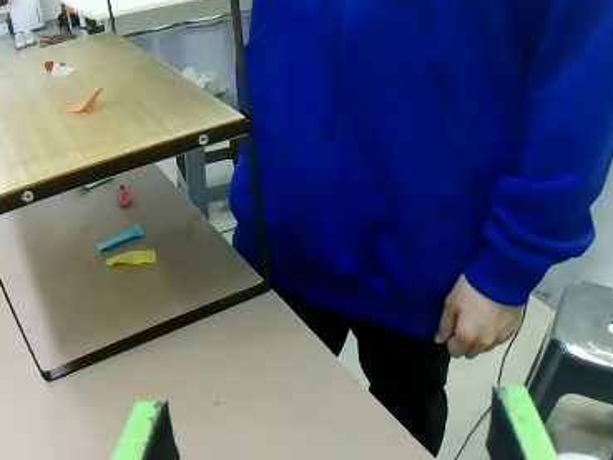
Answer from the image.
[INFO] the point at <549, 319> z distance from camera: 166 centimeters
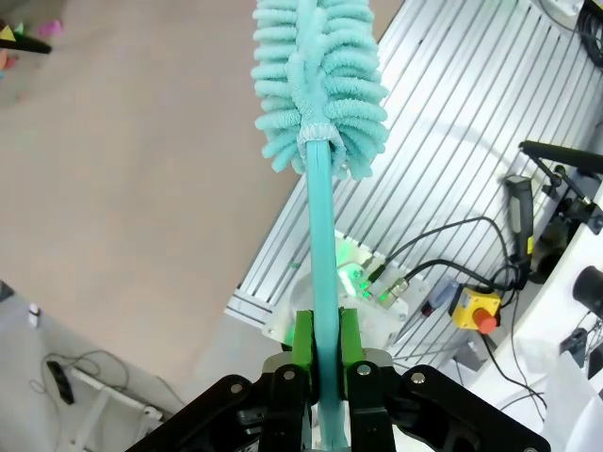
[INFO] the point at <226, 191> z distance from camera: 41 centimeters
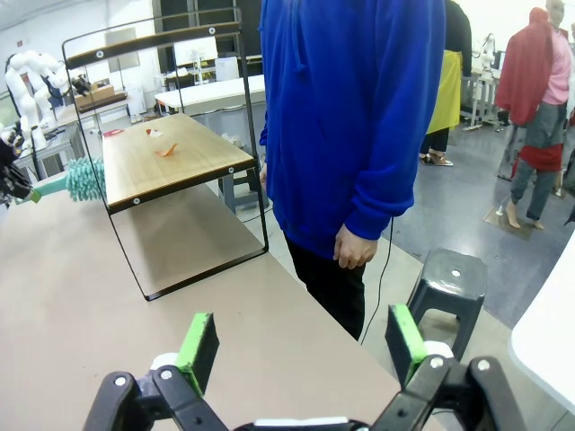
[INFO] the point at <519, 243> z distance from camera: 175 centimeters
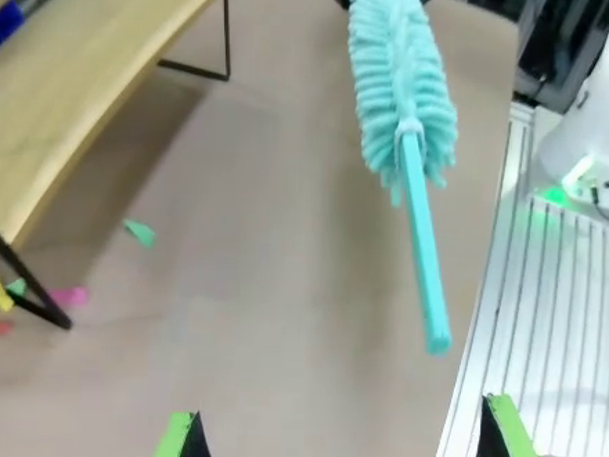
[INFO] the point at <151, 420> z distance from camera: 44 centimeters
